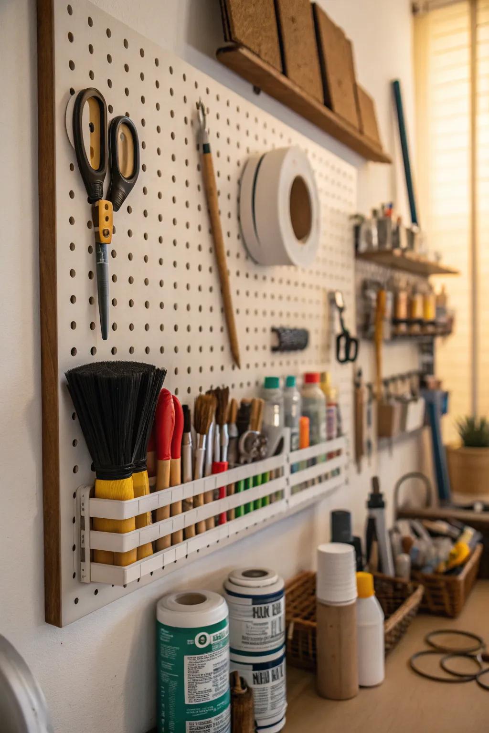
**Question:** Distance of the paintbrush in basket near (110, 434) from the lens? Measure in cm. Round it. Write numbers in words.
**Answer:** eighty-five centimetres

**Question:** How far away from the viewer does the wooden stick near (220, 247) sit? Measure in cm. Round it. Write numbers in words.
**Answer:** one hundred four centimetres

**Question:** Ranking the scissors near (97, 173) and the roll of white tape near (279, 207) by distance from the camera, which comes out farther?
**Answer:** the roll of white tape

**Question:** In the real world, how long is the roll of white tape near (279, 207)? Measure in cm. Round it. Write numbers in words.
**Answer:** thirteen centimetres

